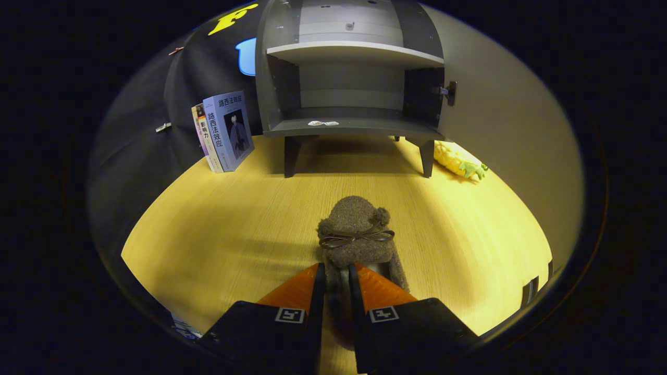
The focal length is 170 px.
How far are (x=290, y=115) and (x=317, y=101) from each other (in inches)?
6.61

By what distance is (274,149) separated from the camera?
1.689 ft

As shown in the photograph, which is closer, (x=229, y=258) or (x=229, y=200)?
(x=229, y=258)

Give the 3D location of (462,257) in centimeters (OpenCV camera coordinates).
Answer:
(19.1, 11.1, 19.5)

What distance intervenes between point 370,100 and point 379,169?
0.291 metres

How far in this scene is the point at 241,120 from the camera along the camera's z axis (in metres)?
0.402

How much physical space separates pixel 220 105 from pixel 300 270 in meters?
0.436

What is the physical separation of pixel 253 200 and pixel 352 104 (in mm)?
445

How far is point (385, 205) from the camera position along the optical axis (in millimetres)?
297

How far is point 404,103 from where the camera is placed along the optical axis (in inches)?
18.09

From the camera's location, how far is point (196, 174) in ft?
1.352

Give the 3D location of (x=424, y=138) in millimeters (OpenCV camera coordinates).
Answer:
(165, -123, 280)

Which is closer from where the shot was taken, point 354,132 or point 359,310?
point 359,310

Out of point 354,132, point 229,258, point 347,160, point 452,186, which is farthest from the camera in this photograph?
point 347,160

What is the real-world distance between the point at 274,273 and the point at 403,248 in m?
0.183

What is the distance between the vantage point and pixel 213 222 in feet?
0.855

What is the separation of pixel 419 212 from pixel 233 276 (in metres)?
0.325

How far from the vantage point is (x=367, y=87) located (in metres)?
0.436

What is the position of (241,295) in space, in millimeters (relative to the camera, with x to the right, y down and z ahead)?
(-128, 152, 159)

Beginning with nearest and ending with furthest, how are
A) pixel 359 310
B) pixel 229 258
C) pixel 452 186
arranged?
pixel 359 310, pixel 229 258, pixel 452 186

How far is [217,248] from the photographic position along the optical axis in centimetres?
21.6

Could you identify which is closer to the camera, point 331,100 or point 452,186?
point 452,186

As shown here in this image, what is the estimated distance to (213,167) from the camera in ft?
1.273
